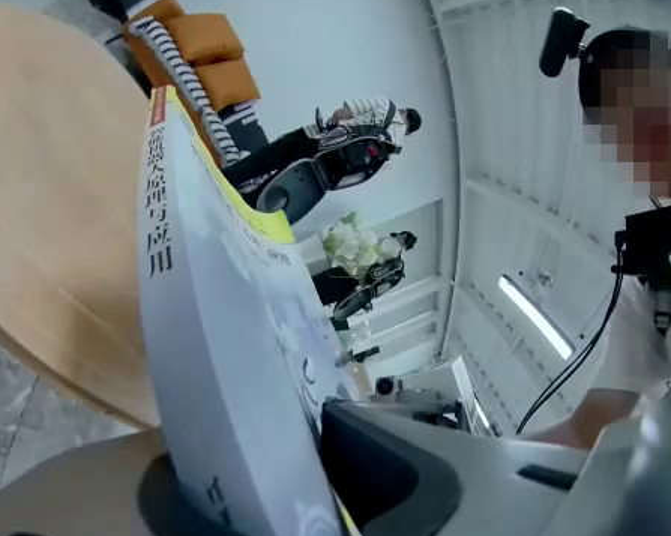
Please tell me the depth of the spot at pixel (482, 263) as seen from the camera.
That's 339 centimeters.

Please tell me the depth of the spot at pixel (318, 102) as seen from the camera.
That's 195 centimeters.

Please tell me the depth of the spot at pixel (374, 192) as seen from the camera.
That's 268 centimeters.

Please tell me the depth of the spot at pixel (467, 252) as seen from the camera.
That's 357 centimeters.

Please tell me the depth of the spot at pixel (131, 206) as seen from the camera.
That's 22 centimeters.

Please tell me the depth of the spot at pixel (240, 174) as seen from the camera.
That's 120 centimeters.

